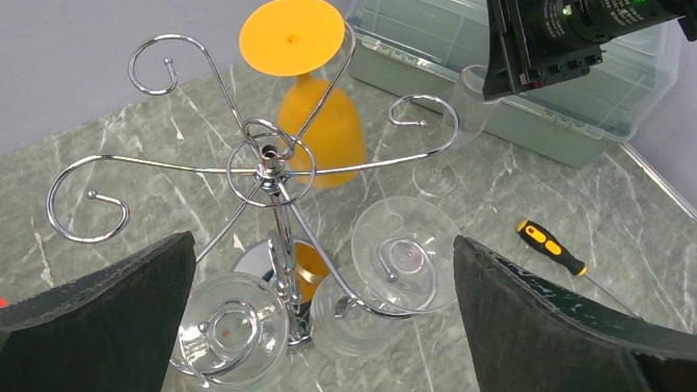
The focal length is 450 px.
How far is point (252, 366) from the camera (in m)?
0.23
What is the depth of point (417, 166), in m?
0.68
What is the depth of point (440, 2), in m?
0.56
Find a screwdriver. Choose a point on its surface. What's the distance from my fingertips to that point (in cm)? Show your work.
Where the fingertips would meet: at (322, 244), depth ~ 14.9 cm
Screwdriver: at (533, 232), depth ~ 61.1 cm
Ahead = object depth - fingertip depth = 61.1 - 14.9 = 46.2 cm
Right of the fingertips ~ 26.9 cm
Down from the fingertips ~ 3.9 cm
Distance = sqrt(ahead**2 + right**2 + down**2) = sqrt(46.2**2 + 26.9**2 + 3.9**2) = 53.6 cm
